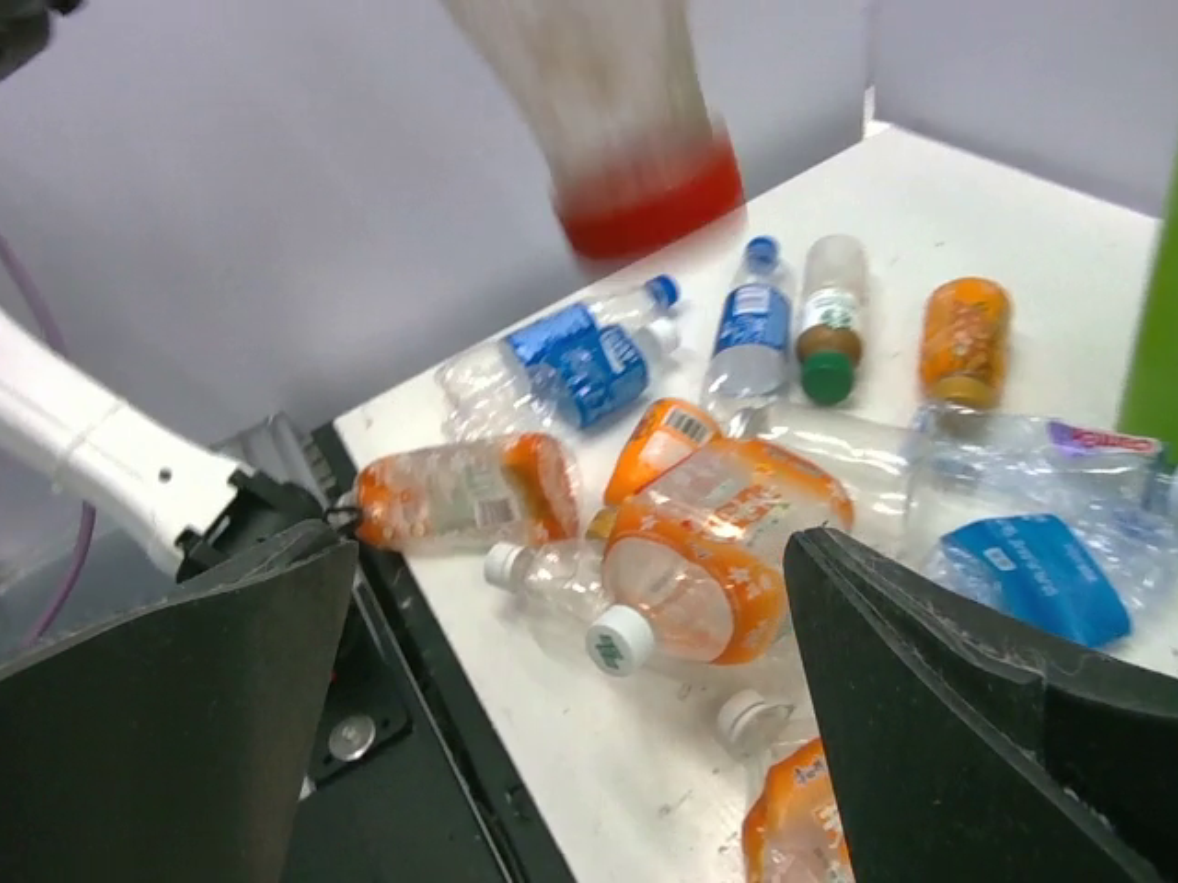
The orange-labelled bottle at (963,359) has a width of six centimetres.
The range from the camera to the orange-labelled bottle at (963,359) is fifty-six centimetres.
